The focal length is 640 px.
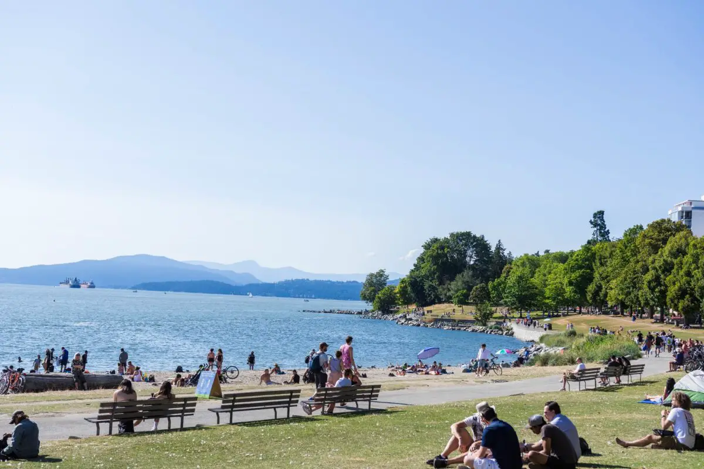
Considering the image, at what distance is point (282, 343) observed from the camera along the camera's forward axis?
3063 inches

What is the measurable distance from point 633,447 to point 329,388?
26.4ft

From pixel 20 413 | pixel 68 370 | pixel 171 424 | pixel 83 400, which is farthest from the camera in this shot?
pixel 68 370

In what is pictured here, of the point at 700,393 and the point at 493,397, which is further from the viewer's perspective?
the point at 493,397

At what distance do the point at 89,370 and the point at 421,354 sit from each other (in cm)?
2440

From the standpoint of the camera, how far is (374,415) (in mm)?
17812

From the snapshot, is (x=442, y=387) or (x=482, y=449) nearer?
(x=482, y=449)

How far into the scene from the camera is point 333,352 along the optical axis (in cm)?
7400

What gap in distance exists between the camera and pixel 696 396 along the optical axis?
18.0 metres

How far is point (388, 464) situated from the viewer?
450 inches

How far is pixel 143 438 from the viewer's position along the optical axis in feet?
47.0

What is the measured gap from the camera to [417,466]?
11156mm

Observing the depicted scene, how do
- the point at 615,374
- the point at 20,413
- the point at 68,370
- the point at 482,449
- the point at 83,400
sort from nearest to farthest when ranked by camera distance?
the point at 482,449 < the point at 20,413 < the point at 83,400 < the point at 615,374 < the point at 68,370

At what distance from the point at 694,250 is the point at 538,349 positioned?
2297cm

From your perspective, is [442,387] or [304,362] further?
[304,362]

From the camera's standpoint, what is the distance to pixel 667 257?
79.5 m

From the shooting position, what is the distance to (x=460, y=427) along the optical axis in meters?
11.5

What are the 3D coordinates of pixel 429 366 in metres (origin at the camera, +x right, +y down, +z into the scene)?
(5.84, 9.93, 48.16)

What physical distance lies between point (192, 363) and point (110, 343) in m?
18.2

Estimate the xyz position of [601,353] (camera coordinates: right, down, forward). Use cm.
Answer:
(1581, 754, 4072)

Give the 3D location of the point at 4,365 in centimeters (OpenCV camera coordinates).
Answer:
(-2620, 990, 4844)

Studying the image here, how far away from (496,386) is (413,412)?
1028 centimetres

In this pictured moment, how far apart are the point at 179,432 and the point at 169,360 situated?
43.1 m
